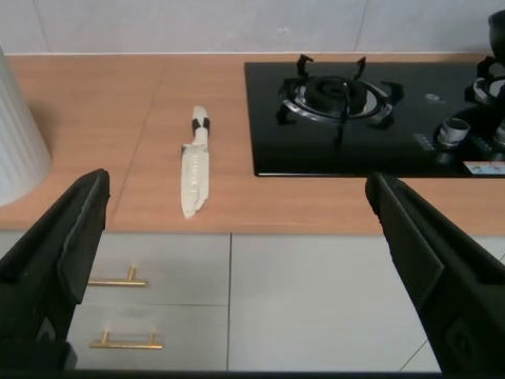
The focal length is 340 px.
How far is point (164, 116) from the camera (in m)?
0.64
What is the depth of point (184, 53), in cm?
90.3
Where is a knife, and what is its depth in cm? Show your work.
Location: (195, 173)
Edges: (181, 162), (209, 162)
Size in the image = 209 - 181 = 28 px
Physical size ≈ 4.4 cm
Distance = focal length * physical size / size in the image = 340 * 4.4 / 28 = 53.4 cm
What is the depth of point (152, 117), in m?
0.64
